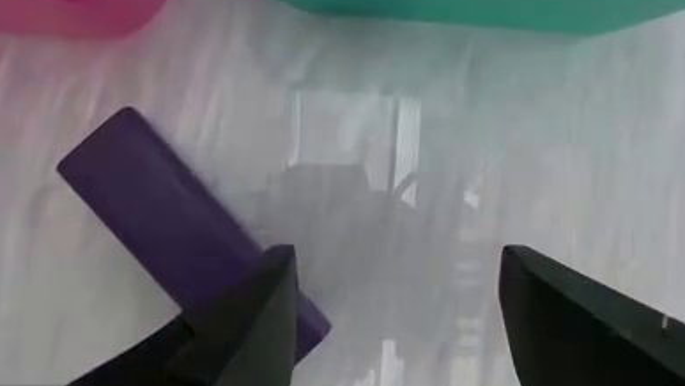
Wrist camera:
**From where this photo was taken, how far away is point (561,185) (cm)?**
17 cm

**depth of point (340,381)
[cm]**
16 cm

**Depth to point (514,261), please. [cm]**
10 cm

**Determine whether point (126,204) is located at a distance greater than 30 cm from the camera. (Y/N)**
N

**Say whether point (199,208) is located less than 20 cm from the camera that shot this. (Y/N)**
Y

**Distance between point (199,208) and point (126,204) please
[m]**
0.02 m

